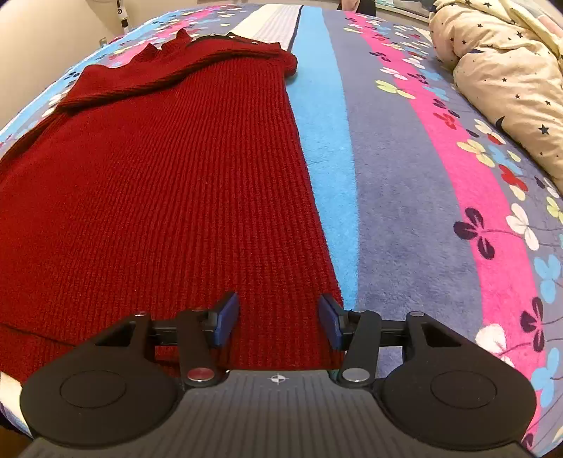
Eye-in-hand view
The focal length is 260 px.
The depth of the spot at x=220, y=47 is 33.0 centimetres.
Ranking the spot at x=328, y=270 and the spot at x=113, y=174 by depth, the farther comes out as the spot at x=113, y=174.
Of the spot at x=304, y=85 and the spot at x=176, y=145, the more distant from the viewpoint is the spot at x=304, y=85.
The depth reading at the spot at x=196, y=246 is 18.3 centimetres.
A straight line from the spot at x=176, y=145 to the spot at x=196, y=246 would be 12.7 centimetres long.
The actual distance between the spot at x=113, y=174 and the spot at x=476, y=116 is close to 64.7 centimetres.
